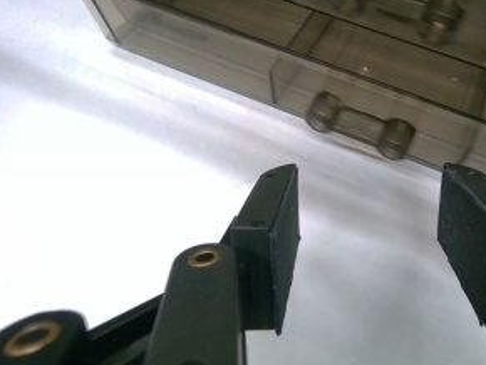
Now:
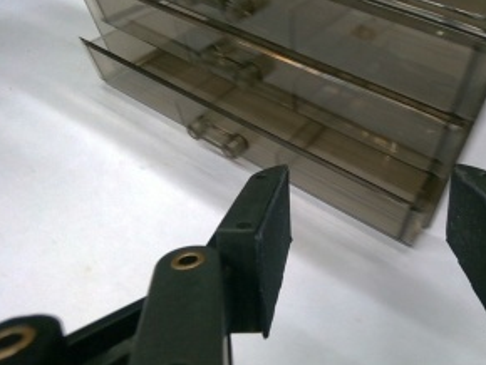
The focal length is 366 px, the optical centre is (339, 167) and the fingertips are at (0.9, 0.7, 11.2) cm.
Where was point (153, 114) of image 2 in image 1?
[216, 92]
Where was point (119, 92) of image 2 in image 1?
[146, 60]
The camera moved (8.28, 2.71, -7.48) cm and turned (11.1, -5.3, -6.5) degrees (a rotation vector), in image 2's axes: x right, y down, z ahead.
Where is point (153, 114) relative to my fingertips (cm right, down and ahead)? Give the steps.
In image 1: (216, 92)
Lens distortion: small
Corrected for the turn = (216, 92) rotated by (-11.1, 5.3, 6.5) degrees = (260, 154)
Parallax in x = 260 - 153 = 107 px
Pixels from centre = 260 - 339 = -79 px
Depth = (focal length · move right - pixels from centre · move ahead) / parallax = (366 · 8.28 - (-79) · (-7.48)) / 107 = (3030.48 - 590.92) / 107 = 2439.56 / 107 = 22.8 cm
Right of the camera = (x - centre x) · depth / focal length = (153 - 339) · 22.8 / 366 = -11.6 cm
Down from the camera = (y - centre y) · depth / focal length = (114 - 167) · 22.8 / 366 = -3.3 cm
Offset = (right, down, depth) - fingertips = (-11.6, -3.3, 22.8) - (0.9, 0.7, 11.2) = (-12.5, -4.0, 11.6) cm
Between the fingers? no
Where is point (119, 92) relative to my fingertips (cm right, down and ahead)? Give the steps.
In image 1: (146, 60)
Lens distortion: small
Corrected for the turn = (146, 60) rotated by (-11.1, 5.3, 6.5) degrees = (202, 119)
Parallax in x = 202 - 119 = 83 px
Pixels from centre = 202 - 339 = -137 px
Depth = (focal length · move right - pixels from centre · move ahead) / parallax = (366 · 8.28 - (-137) · (-7.48)) / 83 = (3030.48 - 1024.76) / 83 = 2005.72 / 83 = 24.2 cm
Right of the camera ≈ -14.7 cm
Down from the camera ≈ -5.0 cm
Offset = (right, down, depth) - fingertips = (-14.7, -5.0, 24.2) - (0.9, 0.7, 11.2) = (-15.6, -5.7, 13.0) cm
Between the fingers? no
